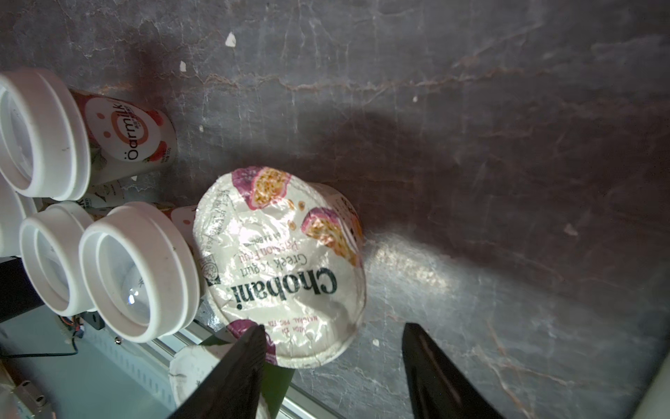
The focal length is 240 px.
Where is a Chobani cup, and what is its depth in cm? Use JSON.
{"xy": [277, 233], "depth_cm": 10.8}
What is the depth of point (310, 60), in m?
0.141
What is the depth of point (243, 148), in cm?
17.2
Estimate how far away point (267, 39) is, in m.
0.148
